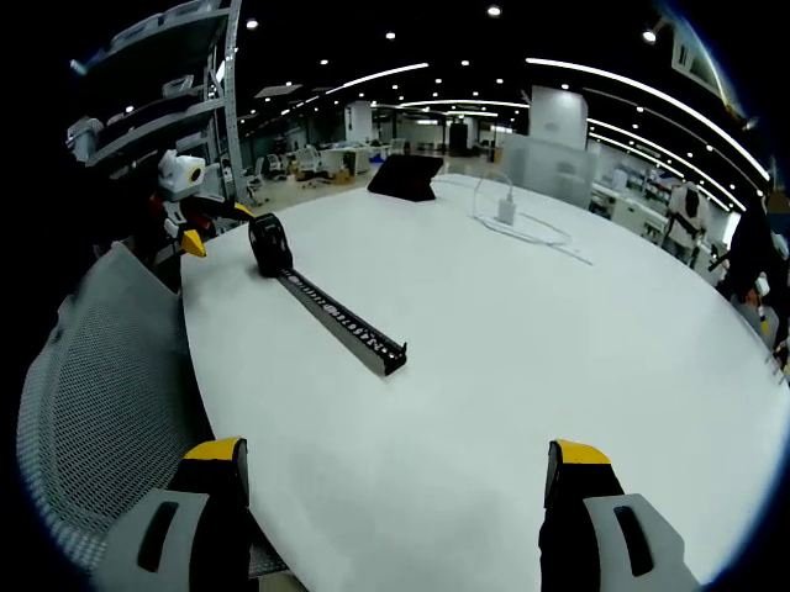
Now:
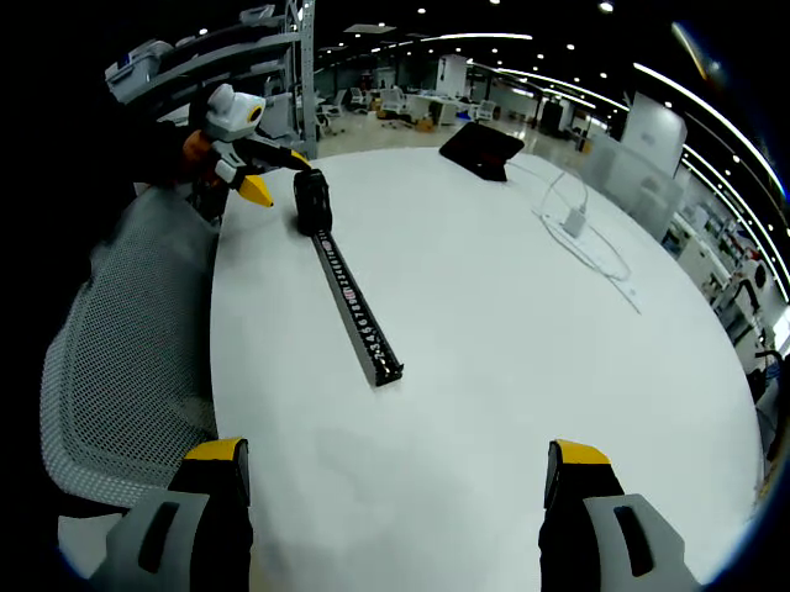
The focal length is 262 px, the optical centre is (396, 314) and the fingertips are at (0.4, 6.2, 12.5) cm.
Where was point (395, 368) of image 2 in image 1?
[398, 352]
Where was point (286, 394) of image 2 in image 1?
[293, 408]
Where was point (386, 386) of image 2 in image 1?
[395, 372]
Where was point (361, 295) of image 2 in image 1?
[341, 306]
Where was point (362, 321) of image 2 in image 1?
[351, 325]
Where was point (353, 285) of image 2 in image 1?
[331, 301]
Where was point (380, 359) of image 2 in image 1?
[381, 349]
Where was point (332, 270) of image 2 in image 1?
[307, 296]
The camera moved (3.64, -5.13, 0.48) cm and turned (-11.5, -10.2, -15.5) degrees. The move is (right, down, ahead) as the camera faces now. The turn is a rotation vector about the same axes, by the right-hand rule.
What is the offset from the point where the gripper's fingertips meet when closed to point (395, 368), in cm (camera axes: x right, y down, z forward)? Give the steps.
In image 1: (398, 352)
Lens distortion: small
Without the rotation = (398, 352) rotated by (11.5, 10.2, 15.5) degrees = (441, 305)
Disparity in y = 305 - 368 = -63 px
Pixels from centre = 305 - 314 = -9 px
Depth = (focal length × move down - pixels from centre × move ahead) / disparity = (262 × (-5.13) - (-9) × 0.48) / (-63) = (-1344.06 - (-4.32)) / (-63) = -1339.74 / (-63) = 21.3 cm
Right of the camera = (x - centre x) × depth / focal length = (395 - 396) × 21.3 / 262 = -0.1 cm
Down from the camera = (y - centre y) × depth / focal length = (368 - 314) × 21.3 / 262 = 4.4 cm
From the fingertips = (right, down, depth) - fingertips = (-0.1, 4.4, 21.3) - (0.4, 6.2, 12.5) = (-0.5, -1.8, 8.8) cm
Would closing now pinch that exact spot? no
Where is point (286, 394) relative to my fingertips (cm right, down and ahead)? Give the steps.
In image 1: (293, 408)
Lens distortion: small
Without the rotation = (293, 408) rotated by (11.5, 10.2, 15.5) degrees = (334, 327)
Disparity in y = 327 - 394 = -67 px
Pixels from centre = 327 - 314 = 13 px
Depth = (focal length × move down - pixels from centre × move ahead) / disparity = (262 × (-5.13) - 13 × 0.48) / (-67) = (-1344.06 - 6.24) / (-67) = -1350.3 / (-67) = 20.2 cm
Right of the camera ≈ -9.3 cm
Down from the camera ≈ 6.7 cm
From the fingertips = (right, down, depth) - fingertips = (-9.3, 6.7, 20.2) - (0.4, 6.2, 12.5) = (-9.7, 0.5, 7.7) cm
Would closing now pinch that exact spot? no
